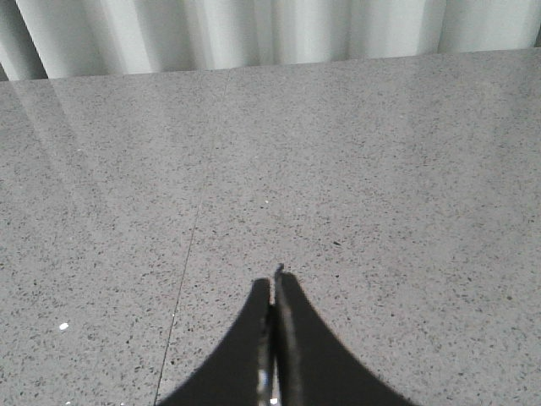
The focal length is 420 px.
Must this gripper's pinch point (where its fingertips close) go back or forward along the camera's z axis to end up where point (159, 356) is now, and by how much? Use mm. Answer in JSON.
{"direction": "forward", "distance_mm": 163}

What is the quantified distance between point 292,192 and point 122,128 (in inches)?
9.64

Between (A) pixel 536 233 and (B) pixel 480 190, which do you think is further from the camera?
(B) pixel 480 190

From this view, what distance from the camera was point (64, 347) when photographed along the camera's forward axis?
0.951 feet

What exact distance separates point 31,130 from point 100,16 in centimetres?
19.6

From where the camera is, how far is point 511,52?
0.593m

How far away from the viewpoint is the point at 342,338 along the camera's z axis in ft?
0.915

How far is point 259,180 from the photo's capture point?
0.414 m

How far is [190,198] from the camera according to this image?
0.400m

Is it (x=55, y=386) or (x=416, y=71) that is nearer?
(x=55, y=386)

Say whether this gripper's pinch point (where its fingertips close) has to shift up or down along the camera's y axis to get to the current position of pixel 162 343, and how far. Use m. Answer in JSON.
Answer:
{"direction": "down", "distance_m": 0.071}

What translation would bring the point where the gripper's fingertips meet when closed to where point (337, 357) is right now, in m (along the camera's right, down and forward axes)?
(0.009, -0.003, -0.042)

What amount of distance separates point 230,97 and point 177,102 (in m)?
0.071

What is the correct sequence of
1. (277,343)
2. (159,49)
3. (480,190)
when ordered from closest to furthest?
(277,343)
(480,190)
(159,49)

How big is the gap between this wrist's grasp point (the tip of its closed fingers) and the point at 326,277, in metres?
0.208

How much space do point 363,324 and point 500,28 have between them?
1.700 feet

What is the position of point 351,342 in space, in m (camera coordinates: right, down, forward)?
(0.055, 0.098, 0.276)

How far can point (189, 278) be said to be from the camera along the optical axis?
326 millimetres

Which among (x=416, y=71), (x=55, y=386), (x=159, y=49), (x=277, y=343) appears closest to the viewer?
(x=277, y=343)

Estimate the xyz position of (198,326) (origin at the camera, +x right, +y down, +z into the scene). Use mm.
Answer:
(-49, 94, 294)

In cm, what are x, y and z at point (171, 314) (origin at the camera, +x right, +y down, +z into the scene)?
(-7.0, 8.8, 30.3)

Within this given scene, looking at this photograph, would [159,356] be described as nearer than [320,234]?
Yes

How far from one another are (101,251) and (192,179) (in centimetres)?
11.2

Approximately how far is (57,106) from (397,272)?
1.624 feet

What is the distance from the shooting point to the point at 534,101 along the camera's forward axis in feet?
1.602

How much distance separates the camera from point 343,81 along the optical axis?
56.5cm

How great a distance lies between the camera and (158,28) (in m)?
0.593
